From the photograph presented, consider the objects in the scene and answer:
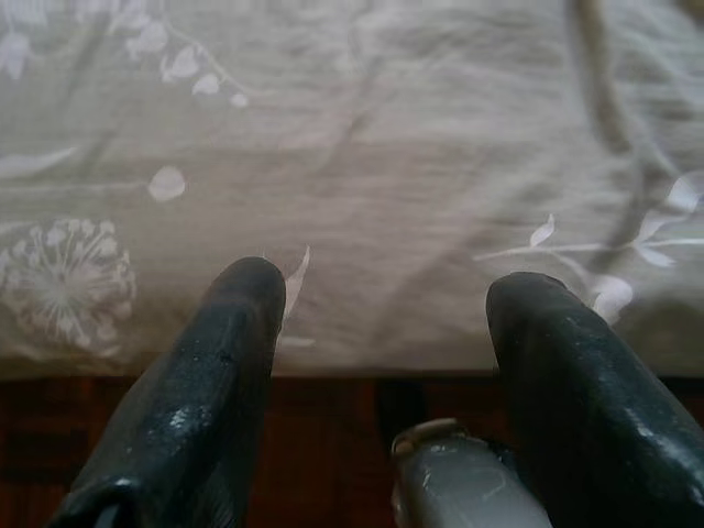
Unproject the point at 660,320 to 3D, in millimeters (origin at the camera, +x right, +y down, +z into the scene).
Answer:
(175, 32, 250)

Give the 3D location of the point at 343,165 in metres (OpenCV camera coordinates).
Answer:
(-0.005, -0.057, 0.259)

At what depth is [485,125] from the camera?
10.21 inches

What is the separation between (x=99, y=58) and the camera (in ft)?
0.890

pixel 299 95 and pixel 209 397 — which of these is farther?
pixel 299 95

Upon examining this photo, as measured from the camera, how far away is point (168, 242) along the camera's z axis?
0.846 ft

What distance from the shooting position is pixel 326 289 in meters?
0.256

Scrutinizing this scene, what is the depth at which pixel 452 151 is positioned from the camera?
258 millimetres

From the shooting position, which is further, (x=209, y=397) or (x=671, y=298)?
(x=671, y=298)

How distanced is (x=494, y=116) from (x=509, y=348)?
0.673ft

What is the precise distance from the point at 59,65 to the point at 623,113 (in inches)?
13.31

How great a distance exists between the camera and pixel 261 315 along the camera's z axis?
7.9 cm

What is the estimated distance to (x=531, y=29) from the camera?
0.265 m

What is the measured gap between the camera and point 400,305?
25.5 centimetres

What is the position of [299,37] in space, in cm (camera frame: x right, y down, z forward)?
(-3.2, -13.8, 27.0)

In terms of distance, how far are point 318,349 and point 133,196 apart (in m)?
0.141

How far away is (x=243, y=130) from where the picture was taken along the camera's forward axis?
26.3 cm

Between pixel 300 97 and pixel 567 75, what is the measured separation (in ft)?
0.520

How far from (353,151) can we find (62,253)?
0.182 metres

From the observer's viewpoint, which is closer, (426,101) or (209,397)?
(209,397)

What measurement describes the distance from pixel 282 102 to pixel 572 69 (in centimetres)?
17.4
